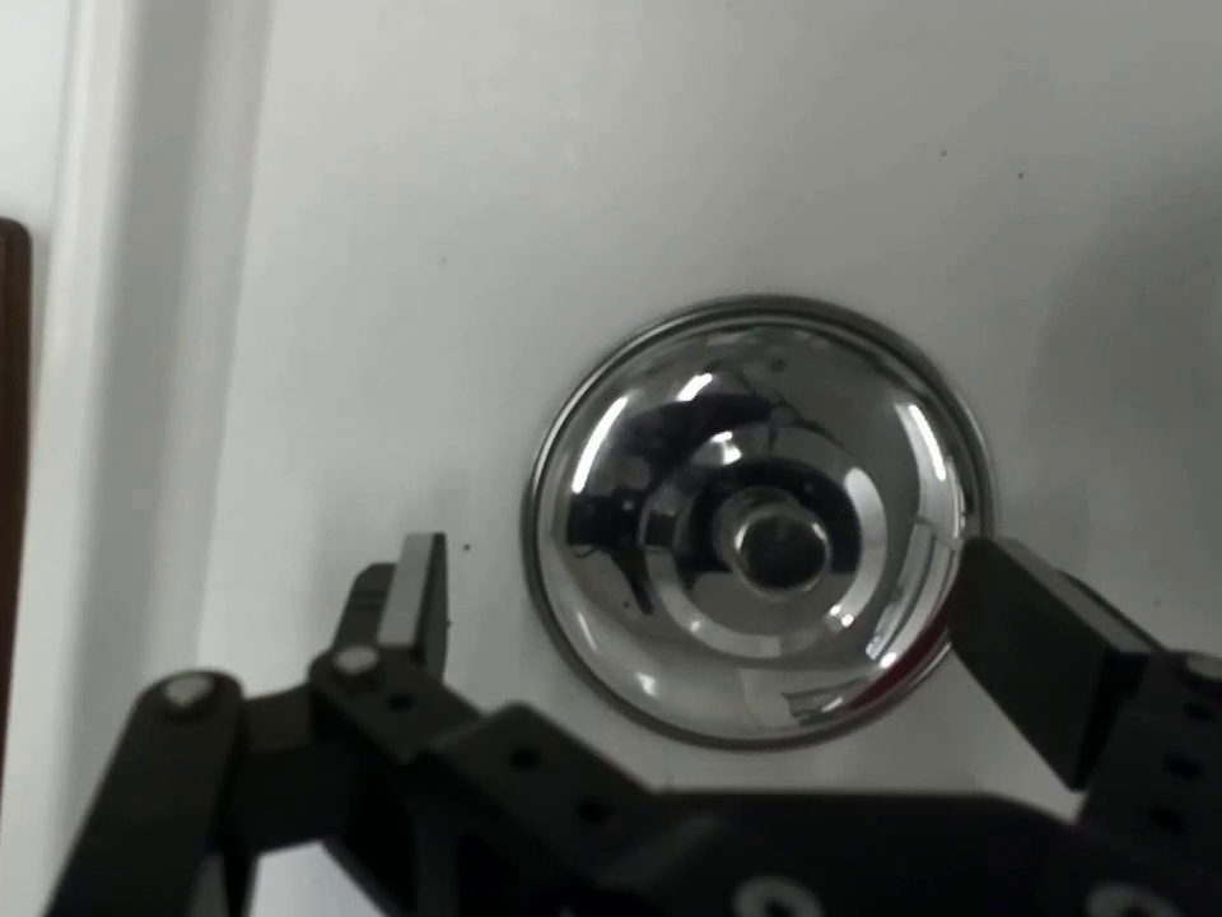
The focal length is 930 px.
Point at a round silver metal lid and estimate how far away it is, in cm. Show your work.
Pixel: (759, 494)
Edges: (674, 733), (832, 305)
Apparent size = √((832 - 674)² + (733 - 305)²) = 456 px
Actual size ≈ 9.4 cm
Depth = focal length · actual size / apparent size = 930 · 9.4 / 456 = 19.2 cm
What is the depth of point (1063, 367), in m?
0.18
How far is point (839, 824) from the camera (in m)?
0.09
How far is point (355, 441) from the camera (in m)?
0.19
